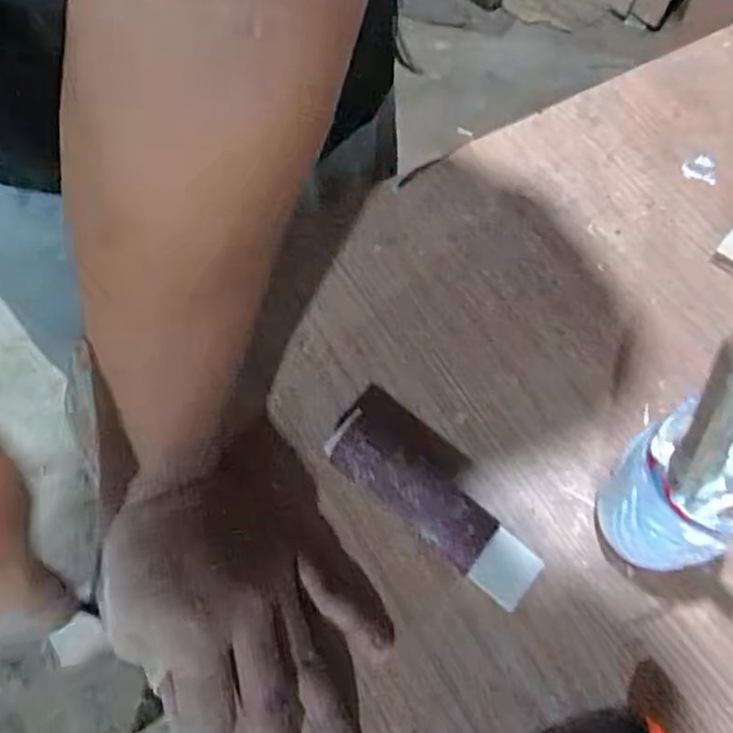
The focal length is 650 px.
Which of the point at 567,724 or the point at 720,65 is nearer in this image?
the point at 567,724

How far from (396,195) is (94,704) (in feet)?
2.998

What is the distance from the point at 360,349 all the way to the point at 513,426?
10.7 centimetres

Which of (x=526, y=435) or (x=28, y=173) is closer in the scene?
(x=526, y=435)

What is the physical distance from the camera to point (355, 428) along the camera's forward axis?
372 millimetres

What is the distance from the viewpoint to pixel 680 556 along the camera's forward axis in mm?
303

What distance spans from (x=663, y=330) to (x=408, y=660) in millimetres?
254

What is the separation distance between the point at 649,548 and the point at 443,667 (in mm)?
119

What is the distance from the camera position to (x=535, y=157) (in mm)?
478

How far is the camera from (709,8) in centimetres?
138.6

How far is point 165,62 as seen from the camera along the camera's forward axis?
190mm

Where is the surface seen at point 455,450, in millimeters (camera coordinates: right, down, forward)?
(52, 48, 374)

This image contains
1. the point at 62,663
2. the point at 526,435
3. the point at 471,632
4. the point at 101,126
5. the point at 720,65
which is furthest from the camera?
the point at 62,663

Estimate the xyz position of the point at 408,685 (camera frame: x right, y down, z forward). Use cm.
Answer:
(2.2, 15.8, 33.1)

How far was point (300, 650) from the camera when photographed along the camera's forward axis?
0.322 m

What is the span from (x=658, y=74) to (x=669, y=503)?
1.301 ft

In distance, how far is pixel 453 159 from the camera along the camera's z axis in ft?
1.539

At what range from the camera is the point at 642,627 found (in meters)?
0.337

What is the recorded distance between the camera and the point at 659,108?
1.601ft

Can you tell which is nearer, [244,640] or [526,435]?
[244,640]

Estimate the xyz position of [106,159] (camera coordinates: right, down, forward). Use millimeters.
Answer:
(-83, -67, 212)

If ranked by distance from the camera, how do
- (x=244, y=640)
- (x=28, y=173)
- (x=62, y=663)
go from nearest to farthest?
(x=244, y=640)
(x=28, y=173)
(x=62, y=663)

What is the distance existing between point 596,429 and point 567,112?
0.266 meters
